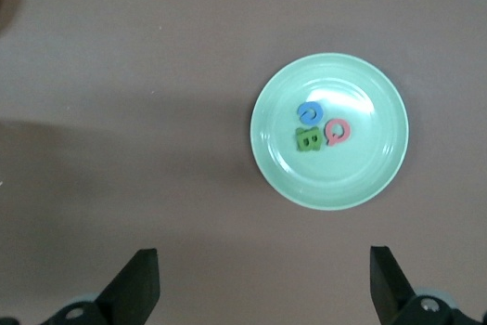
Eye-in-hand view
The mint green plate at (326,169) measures 19.7 centimeters across.
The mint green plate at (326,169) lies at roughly 47.3 centimeters from the camera.
